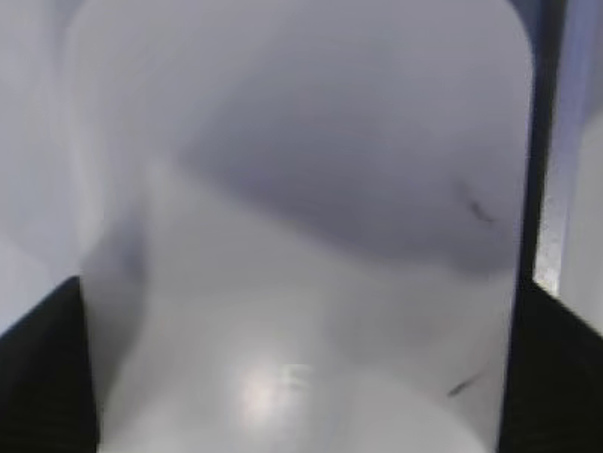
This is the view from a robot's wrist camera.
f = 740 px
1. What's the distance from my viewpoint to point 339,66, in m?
0.092m
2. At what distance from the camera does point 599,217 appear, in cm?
14.5cm
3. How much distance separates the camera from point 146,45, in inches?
3.6in
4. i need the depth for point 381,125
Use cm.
9.4cm
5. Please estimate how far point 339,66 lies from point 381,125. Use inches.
0.4in
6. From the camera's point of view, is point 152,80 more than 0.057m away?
yes
